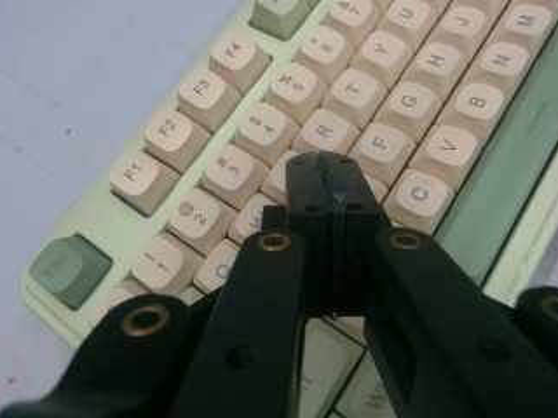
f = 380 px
how far is it the surface at (333,86) to the Esc key located at (67,267)
Roughly is fine.

11 cm.

Judging from the image, how far is the surface at (54,141) from the surface at (25,164)? Roughly is fine.

2 cm.

Looking at this photo, what's the depth of the Esc key located at (67,267)? Roughly is fine.

12 cm.

Tell me the distance from the viewpoint to the surface at (27,28). Roughly is fine.

24 cm.

Is the surface at (346,124) at less than 30 cm from the camera?

Yes.

